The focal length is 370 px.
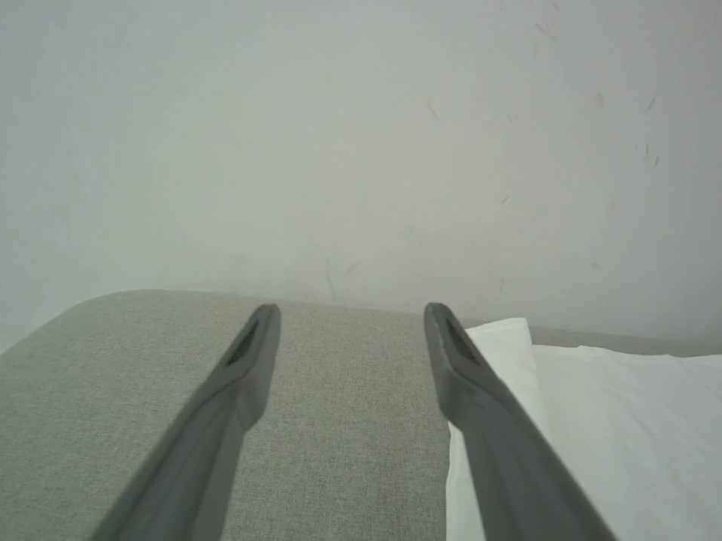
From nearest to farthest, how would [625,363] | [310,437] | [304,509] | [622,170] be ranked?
1. [304,509]
2. [310,437]
3. [625,363]
4. [622,170]

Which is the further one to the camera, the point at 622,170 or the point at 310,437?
the point at 622,170

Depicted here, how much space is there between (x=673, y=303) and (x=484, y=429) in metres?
0.661

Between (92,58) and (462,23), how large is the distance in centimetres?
46.7

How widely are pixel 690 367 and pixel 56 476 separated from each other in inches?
21.80

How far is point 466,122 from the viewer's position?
461 mm

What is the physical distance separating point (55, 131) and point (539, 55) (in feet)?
2.144

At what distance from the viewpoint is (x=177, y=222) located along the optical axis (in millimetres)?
564

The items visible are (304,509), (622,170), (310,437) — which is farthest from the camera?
(622,170)

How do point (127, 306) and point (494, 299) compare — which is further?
point (494, 299)

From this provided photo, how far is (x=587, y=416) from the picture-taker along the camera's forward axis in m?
0.293

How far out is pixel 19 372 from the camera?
31.5 centimetres

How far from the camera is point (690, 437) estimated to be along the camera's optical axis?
277 millimetres

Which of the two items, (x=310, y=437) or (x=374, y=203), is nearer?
(x=310, y=437)

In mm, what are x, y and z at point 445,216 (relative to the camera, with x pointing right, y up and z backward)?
(118, 77, -521)

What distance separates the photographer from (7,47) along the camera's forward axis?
0.460m

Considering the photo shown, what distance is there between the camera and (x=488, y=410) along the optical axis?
0.071 m

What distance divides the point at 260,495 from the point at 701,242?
634 millimetres

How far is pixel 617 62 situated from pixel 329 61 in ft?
1.124

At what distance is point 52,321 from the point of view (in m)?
0.418

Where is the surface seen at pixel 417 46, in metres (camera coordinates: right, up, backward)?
(0.066, 0.265, -0.428)

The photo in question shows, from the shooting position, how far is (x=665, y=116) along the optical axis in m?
0.434

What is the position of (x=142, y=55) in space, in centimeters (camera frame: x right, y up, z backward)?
(-27.9, 27.4, -45.7)
